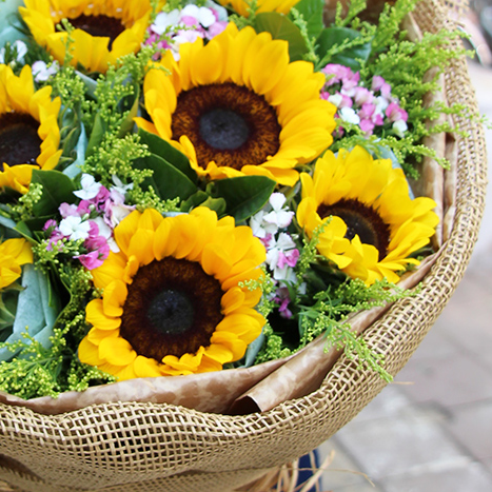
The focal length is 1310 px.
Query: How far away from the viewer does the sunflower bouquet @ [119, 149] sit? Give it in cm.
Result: approx. 71.9 centimeters
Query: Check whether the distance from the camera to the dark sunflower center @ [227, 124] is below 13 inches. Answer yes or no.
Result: no
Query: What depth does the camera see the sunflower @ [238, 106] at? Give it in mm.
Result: approx. 777 millimeters
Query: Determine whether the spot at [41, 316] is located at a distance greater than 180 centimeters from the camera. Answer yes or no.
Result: no
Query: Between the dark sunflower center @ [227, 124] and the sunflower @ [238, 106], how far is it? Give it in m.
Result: approx. 0.014 meters
